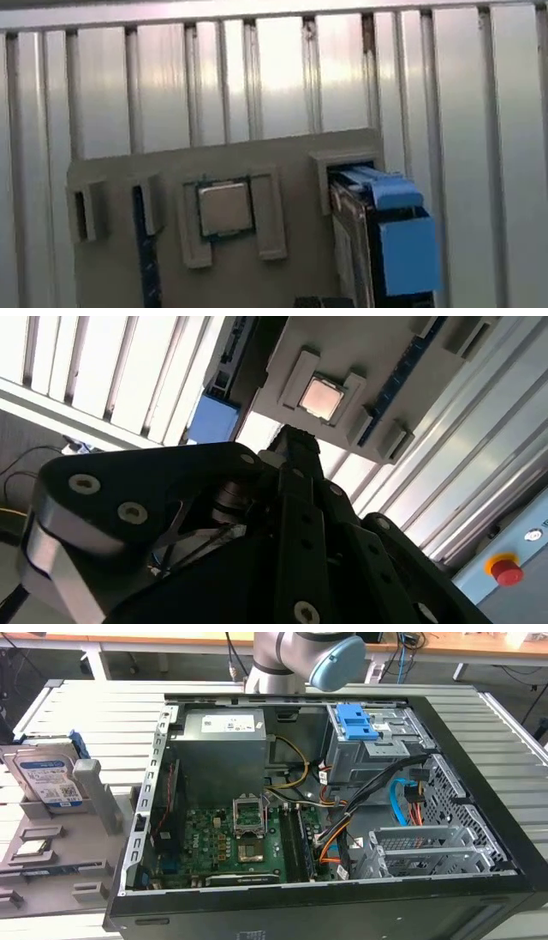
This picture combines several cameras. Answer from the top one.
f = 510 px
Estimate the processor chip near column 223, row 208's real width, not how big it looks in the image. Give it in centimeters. 3.2 centimeters.
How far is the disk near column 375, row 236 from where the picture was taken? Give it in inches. 7.3 inches.
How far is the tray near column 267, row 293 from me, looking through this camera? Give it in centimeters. 32.9 centimeters.
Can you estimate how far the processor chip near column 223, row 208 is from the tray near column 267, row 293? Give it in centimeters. 6.3 centimeters.
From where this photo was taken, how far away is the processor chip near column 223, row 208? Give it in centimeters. 32.1 centimeters.
